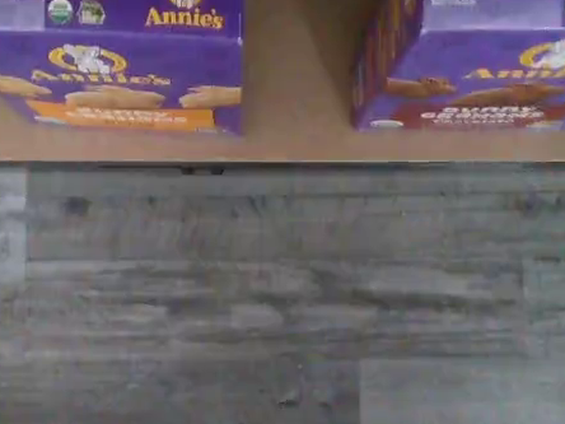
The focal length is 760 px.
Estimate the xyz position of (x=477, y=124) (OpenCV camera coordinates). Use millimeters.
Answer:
(124, -56, 497)

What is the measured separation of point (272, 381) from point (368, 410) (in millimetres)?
74

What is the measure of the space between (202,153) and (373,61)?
13.9cm

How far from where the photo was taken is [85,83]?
37.8cm

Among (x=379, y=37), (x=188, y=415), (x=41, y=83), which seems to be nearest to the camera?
(x=41, y=83)

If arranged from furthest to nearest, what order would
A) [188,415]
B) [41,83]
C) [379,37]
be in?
[188,415], [379,37], [41,83]

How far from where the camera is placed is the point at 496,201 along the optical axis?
592mm

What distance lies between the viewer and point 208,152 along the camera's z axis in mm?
515

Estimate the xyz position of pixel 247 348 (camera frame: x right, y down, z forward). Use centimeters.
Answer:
(-2.6, 10.2, 56.9)

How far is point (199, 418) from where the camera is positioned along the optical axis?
0.56 metres

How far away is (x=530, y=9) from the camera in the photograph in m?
0.32

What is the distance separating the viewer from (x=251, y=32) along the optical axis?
0.52 metres

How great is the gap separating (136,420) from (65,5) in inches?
13.50

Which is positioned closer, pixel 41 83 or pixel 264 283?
pixel 41 83

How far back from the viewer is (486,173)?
1.949ft

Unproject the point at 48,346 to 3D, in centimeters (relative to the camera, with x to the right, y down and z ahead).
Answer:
(-17.3, 10.0, 56.1)

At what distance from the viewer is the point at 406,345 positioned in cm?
57.6

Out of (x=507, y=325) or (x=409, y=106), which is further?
(x=507, y=325)

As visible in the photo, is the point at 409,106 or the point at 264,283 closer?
the point at 409,106

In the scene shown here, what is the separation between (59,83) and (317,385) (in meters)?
0.30

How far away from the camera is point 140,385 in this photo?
1.844 ft

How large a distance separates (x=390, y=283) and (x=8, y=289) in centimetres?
28.5

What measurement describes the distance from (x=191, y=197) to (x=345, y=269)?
129 mm
